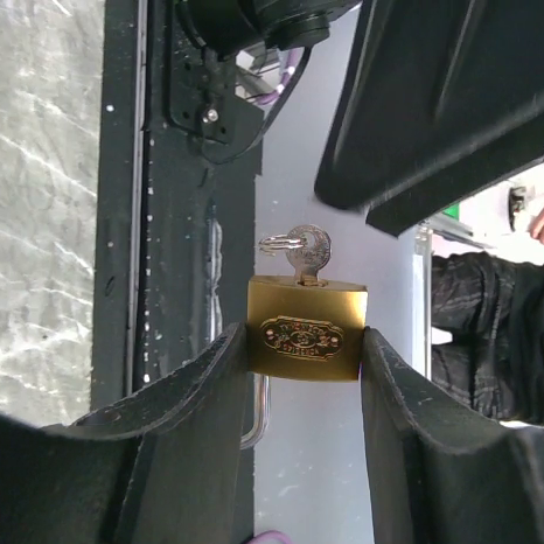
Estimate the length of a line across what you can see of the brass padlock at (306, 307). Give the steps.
Actual size: about 4.7 cm
Endpoints: (303, 380), (311, 226)
Size in pixels = sqrt((311 - 303)^2 + (380 - 226)^2) = 154 px
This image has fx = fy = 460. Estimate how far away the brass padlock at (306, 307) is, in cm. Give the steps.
Distance = focal length * actual size / size in pixels = 460 * 4.7 / 154 = 14.0 cm
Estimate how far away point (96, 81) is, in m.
0.314
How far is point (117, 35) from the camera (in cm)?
33.0
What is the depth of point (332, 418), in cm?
54.9
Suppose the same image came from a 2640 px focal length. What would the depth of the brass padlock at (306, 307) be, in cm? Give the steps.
Distance = focal length * actual size / size in pixels = 2640 * 4.7 / 154 = 80.6 cm
